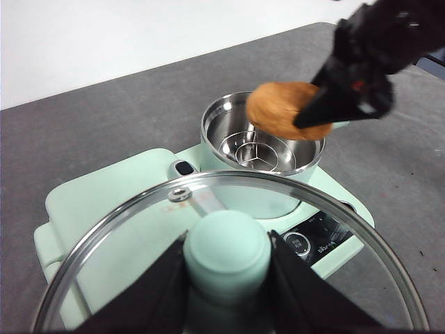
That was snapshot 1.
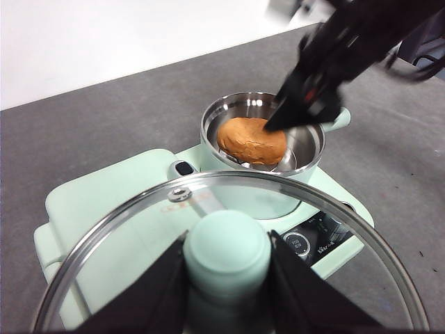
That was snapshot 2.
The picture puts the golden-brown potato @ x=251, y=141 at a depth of 15.4 in.
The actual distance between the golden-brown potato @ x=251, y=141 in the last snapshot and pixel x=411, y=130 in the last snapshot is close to 17.3 in.
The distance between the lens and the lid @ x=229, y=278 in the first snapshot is 3.8 in.
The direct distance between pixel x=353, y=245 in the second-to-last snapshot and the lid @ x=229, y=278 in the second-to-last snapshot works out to 13.2 in.
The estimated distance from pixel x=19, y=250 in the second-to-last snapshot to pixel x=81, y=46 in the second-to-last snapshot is 15.4 in.
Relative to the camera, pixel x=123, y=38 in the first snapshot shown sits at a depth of 25.3 in.
